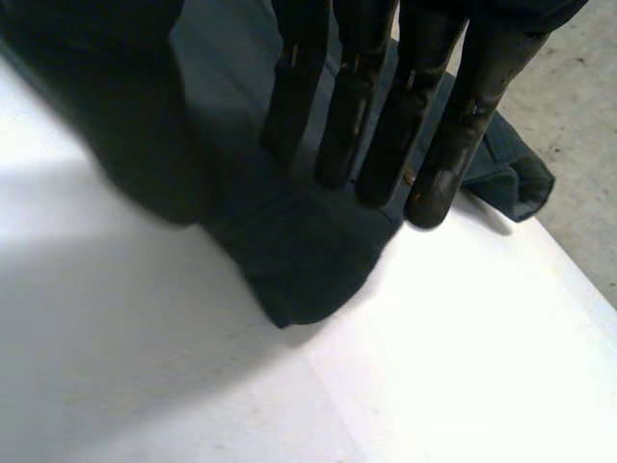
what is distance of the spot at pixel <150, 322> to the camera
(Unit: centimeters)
10.0 centimeters
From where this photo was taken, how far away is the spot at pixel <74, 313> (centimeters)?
9.0 centimeters
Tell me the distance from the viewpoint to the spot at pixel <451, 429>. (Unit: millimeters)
149 millimeters
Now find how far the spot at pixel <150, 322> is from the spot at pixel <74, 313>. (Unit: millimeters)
18 millimeters
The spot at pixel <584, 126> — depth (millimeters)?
505 millimeters
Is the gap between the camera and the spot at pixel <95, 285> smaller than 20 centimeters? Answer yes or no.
yes
